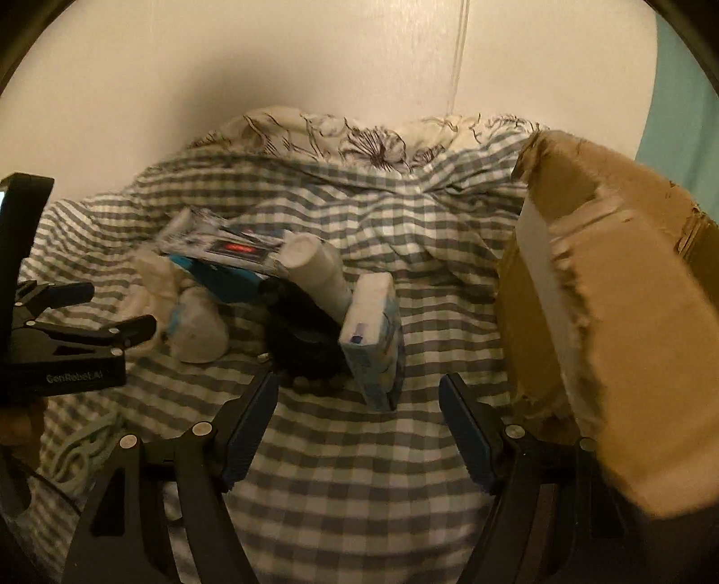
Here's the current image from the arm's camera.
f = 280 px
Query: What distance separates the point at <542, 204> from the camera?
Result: roughly 93 mm
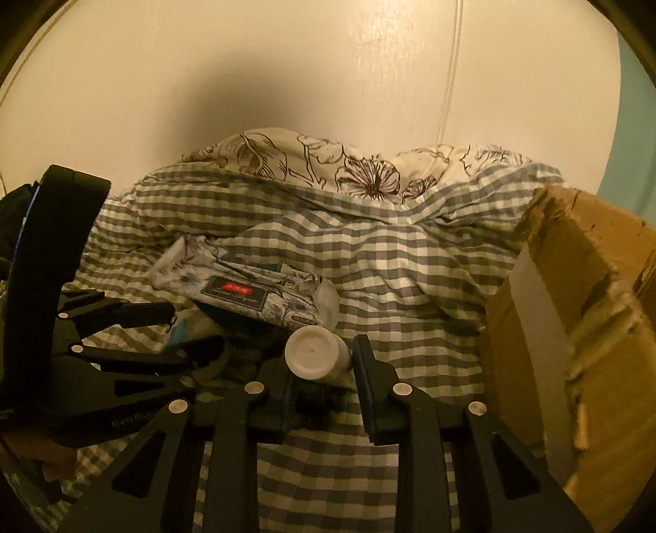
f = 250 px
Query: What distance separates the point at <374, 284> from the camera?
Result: roughly 202 mm
